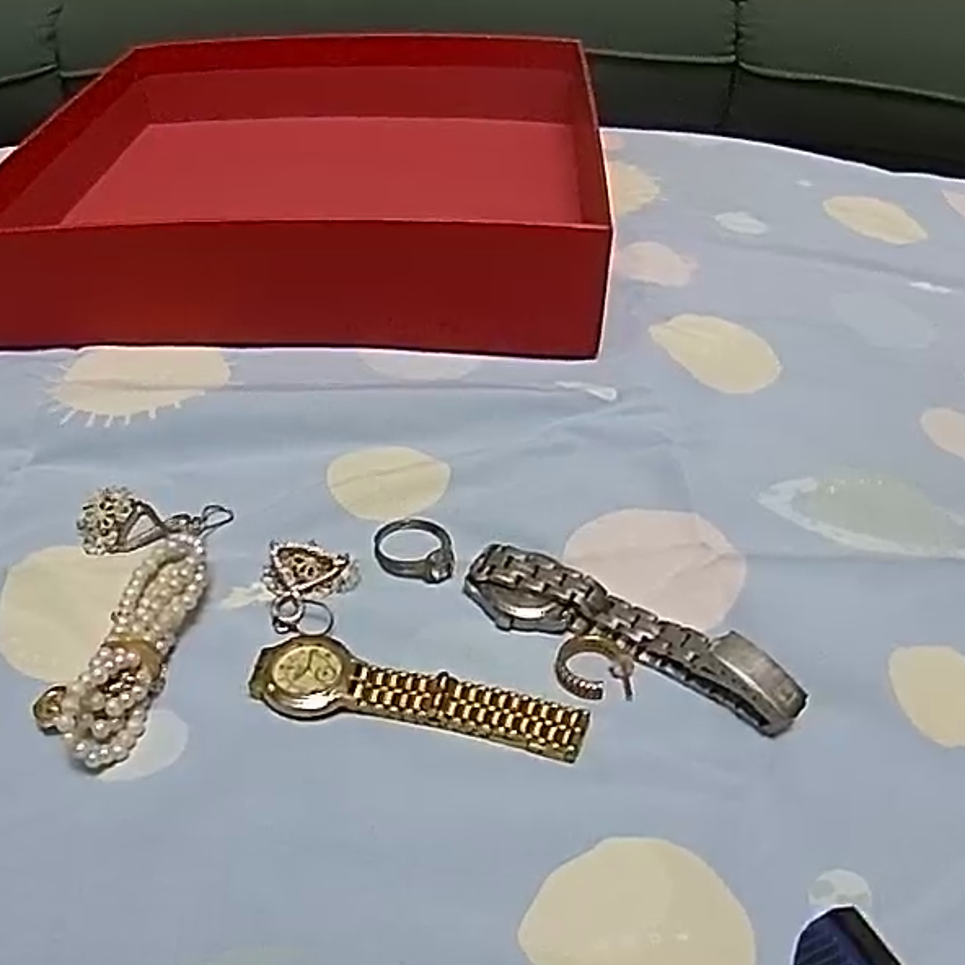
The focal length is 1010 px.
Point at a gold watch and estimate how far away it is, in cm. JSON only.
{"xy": [305, 674], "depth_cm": 23.7}
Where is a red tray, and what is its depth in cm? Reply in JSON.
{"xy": [215, 188], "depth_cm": 43.4}
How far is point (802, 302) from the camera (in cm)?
35.0
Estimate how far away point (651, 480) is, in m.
0.281
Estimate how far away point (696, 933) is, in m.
0.189
